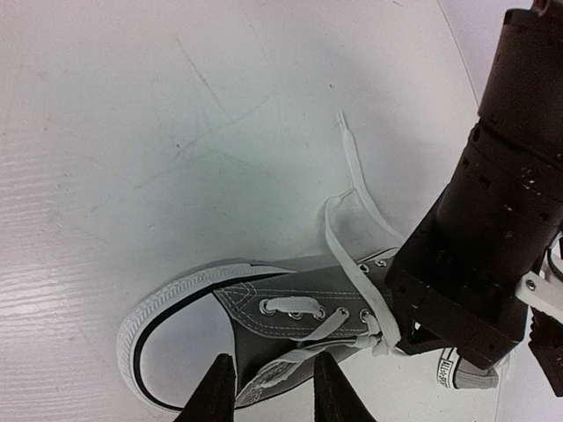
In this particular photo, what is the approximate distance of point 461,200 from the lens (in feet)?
0.35

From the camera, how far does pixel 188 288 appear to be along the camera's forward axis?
14.9 cm

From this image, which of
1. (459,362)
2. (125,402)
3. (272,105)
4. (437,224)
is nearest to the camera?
(437,224)

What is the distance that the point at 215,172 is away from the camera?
0.20 m

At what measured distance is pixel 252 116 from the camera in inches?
8.44

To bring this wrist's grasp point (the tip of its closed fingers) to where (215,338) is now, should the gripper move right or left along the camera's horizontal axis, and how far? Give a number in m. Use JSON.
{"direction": "left", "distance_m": 0.031}

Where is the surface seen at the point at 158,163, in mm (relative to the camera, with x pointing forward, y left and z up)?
(178, 72, 30)

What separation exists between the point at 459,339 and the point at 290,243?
136mm

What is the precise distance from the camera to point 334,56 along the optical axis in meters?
0.27

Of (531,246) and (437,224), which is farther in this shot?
(437,224)

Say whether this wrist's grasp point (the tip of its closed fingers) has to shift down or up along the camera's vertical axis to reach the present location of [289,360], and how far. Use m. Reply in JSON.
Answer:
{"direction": "down", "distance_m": 0.030}

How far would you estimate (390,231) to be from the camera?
0.889ft

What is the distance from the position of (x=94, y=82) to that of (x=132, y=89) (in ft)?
0.09

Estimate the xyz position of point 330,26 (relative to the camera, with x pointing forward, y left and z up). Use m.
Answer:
(0.273, -0.058, 0.193)

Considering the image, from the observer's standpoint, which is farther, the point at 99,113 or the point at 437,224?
the point at 99,113

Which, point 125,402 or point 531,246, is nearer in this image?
point 531,246

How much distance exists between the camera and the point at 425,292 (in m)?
0.10

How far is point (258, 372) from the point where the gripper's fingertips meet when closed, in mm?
62

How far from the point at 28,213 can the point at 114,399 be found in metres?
0.12

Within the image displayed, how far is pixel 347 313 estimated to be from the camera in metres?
0.17

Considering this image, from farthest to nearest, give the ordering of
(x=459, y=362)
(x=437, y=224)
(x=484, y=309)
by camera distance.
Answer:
1. (x=459, y=362)
2. (x=437, y=224)
3. (x=484, y=309)

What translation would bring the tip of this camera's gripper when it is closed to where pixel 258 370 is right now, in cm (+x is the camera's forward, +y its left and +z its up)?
(5.1, 1.1, -3.2)

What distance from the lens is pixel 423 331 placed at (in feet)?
0.55

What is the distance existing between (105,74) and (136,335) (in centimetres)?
16.2

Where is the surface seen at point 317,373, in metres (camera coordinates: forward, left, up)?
(0.085, -0.013, -0.051)

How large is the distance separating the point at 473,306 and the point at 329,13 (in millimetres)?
310

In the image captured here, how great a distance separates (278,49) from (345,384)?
0.813 feet
